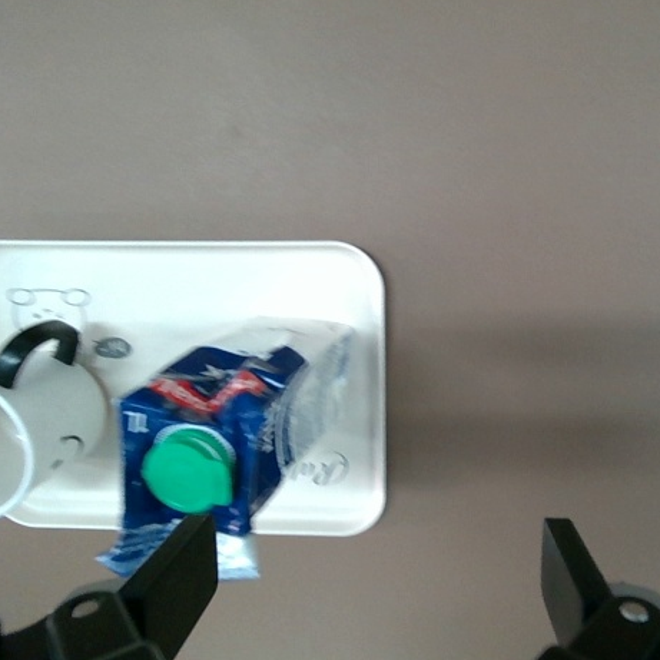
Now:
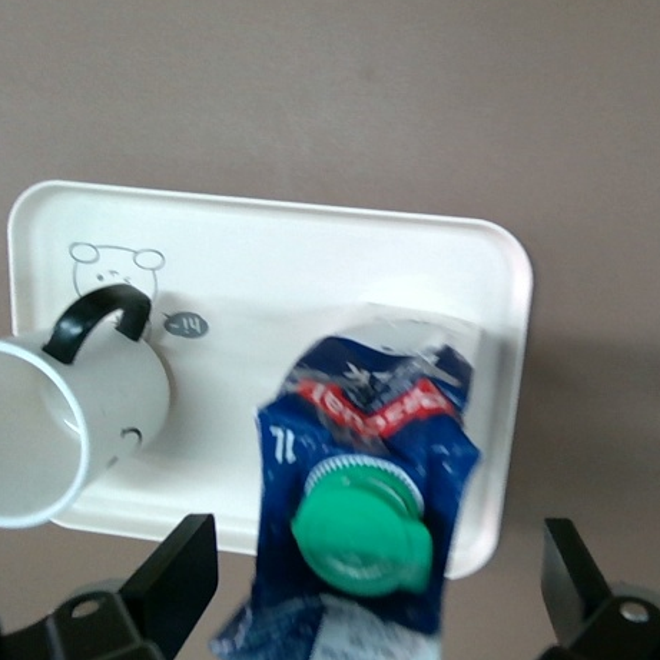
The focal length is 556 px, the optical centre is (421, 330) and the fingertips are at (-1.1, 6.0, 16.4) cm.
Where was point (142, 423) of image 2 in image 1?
[81, 431]
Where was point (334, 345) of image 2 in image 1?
[201, 353]
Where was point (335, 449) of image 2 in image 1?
[171, 421]
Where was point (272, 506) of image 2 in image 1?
[132, 463]
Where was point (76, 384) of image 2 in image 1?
[18, 404]
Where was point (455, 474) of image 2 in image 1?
[248, 430]
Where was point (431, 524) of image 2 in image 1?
[237, 465]
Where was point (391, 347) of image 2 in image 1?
[246, 350]
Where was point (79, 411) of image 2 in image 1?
[22, 425]
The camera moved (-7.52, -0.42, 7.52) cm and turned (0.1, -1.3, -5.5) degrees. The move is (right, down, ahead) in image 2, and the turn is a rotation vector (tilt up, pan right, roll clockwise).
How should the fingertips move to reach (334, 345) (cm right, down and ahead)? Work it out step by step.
In image 1: (201, 353)
Lens distortion: small
Corrected for the turn = (201, 353) rotated by (-0.1, 1.3, 5.5) degrees = (214, 333)
Disparity in x = 214 − 334 = -120 px
Pixels from centre = 214 − 421 = -207 px
Depth = (focal length × move right − pixels from centre × move ahead) / disparity = (556 × (-7.52) − (-207) × 7.52) / (-120) = (-4181.12 − (-1556.64)) / (-120) = -2624.48 / (-120) = 21.9 cm
Right of the camera = (x − centre x) × depth / focal length = (334 − 421) × 21.9 / 556 = -3.4 cm
Down from the camera = (y − centre y) × depth / focal length = (345 − 330) × 21.9 / 556 = 0.6 cm
From the fingertips = (right, down, depth) − fingertips = (-3.4, 0.6, 21.9) − (-1.1, 6.0, 16.4) = (-2.3, -5.4, 5.5) cm
Between the fingers? no
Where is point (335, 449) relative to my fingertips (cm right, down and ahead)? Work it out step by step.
In image 1: (171, 421)
Lens distortion: small
Corrected for the turn = (171, 421) rotated by (-0.1, 1.3, 5.5) degrees = (178, 398)
Disparity in x = 178 − 335 = -157 px
Pixels from centre = 178 − 421 = -243 px
Depth = (focal length × move right − pixels from centre × move ahead) / disparity = (556 × (-7.52) − (-243) × 7.52) / (-157) = (-4181.12 − (-1827.36)) / (-157) = -2353.76 / (-157) = 15.0 cm
Right of the camera = (x − centre x) × depth / focal length = (335 − 421) × 15.0 / 556 = -2.3 cm
Down from the camera = (y − centre y) × depth / focal length = (449 − 330) × 15.0 / 556 = 3.2 cm
From the fingertips = (right, down, depth) − fingertips = (-2.3, 3.2, 15.0) − (-1.1, 6.0, 16.4) = (-1.2, -2.8, -1.4) cm
Between the fingers? no
